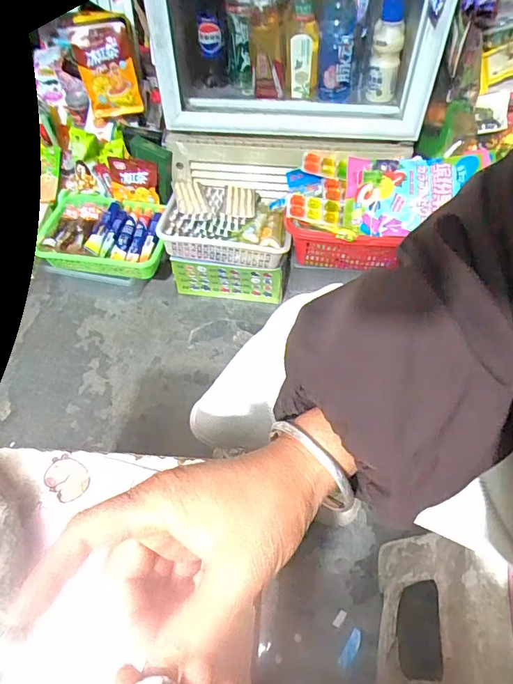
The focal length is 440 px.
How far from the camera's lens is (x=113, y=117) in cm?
97.1

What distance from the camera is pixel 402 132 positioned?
34.59 inches

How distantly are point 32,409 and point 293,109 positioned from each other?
776 mm

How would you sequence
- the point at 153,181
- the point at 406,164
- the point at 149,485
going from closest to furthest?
the point at 149,485 → the point at 406,164 → the point at 153,181

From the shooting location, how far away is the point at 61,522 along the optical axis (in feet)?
1.048

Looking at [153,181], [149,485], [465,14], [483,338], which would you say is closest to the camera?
[149,485]

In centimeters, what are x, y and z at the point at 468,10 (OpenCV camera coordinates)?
(33.0, -51.6, 69.0)

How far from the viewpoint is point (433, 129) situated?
87.9cm

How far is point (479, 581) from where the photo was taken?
415mm

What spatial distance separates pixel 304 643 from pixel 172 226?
2.486 feet

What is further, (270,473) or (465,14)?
(465,14)

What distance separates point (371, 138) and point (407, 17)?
200 mm

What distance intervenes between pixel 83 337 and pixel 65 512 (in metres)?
0.670

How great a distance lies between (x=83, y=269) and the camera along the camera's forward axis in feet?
3.082

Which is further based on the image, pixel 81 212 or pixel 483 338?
pixel 81 212

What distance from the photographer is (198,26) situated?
85.2cm

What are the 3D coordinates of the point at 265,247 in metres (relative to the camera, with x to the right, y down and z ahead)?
(0.017, -0.188, 0.885)

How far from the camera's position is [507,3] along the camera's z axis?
0.826 meters

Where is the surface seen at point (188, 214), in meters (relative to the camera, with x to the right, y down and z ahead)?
(-0.139, -0.261, 0.910)

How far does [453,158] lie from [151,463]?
78.0 cm

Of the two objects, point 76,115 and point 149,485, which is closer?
point 149,485

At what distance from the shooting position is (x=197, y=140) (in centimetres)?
91.3

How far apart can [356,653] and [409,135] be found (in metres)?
0.902
